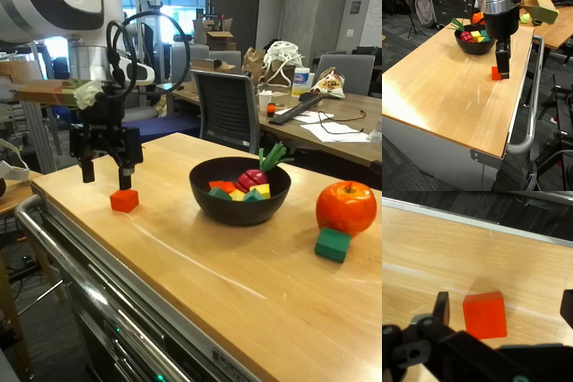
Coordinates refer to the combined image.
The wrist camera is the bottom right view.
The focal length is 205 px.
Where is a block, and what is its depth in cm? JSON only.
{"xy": [485, 316], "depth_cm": 19.5}
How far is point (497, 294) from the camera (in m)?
0.21
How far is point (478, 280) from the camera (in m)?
0.22
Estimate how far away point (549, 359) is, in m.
0.09
